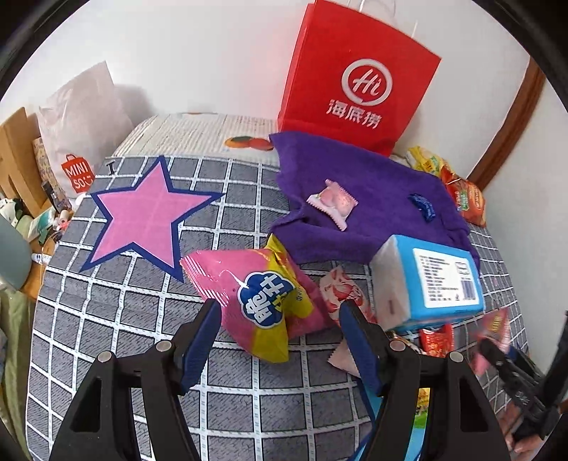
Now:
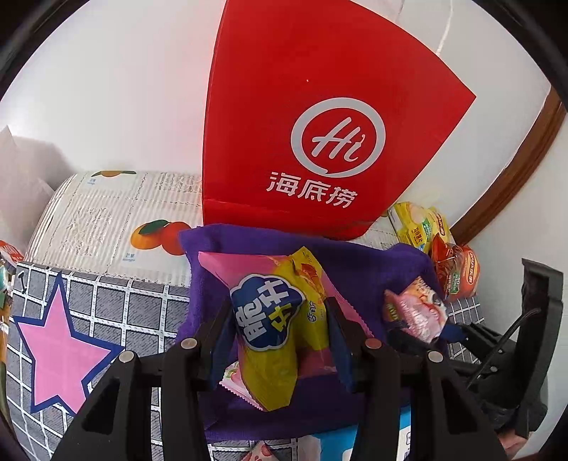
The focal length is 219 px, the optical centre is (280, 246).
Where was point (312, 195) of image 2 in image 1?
[354, 117]
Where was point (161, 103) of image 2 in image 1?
[246, 65]
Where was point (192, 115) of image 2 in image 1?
[268, 75]
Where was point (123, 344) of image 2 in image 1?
[224, 191]
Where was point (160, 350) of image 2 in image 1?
[258, 194]
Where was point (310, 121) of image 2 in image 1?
[352, 70]
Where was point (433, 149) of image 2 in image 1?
[422, 90]
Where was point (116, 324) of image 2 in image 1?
[218, 180]
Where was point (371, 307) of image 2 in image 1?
[402, 198]
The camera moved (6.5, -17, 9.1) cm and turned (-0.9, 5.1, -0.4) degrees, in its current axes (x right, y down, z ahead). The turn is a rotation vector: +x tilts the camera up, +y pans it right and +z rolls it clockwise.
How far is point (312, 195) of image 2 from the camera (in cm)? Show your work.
Same point in image 1: (354, 117)
Lens distortion: too large to triangulate
Depth by eye ≈ 22.5 cm
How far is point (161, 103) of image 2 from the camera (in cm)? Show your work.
Same point in image 1: (246, 65)
Lens distortion: too large to triangulate
Depth by eye ≈ 20.6 cm
